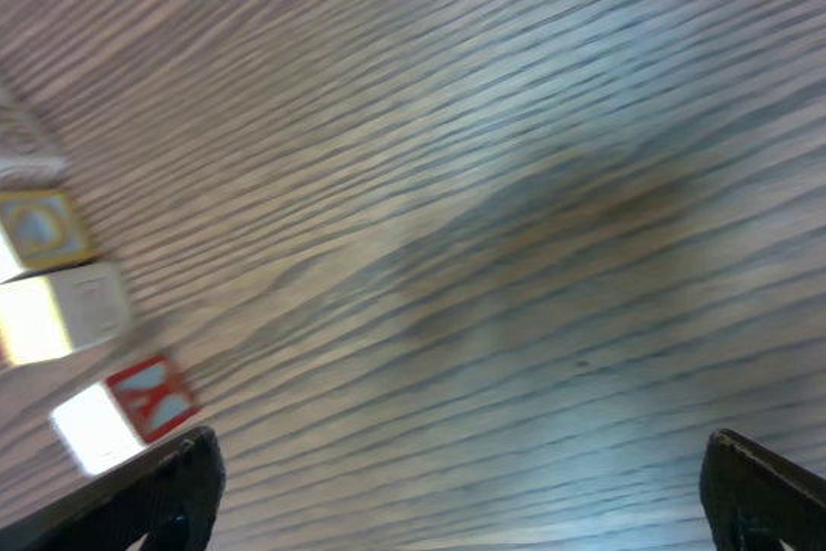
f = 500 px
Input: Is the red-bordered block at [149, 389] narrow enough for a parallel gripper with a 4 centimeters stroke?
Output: Yes
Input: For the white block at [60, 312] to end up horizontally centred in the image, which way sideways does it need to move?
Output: Right
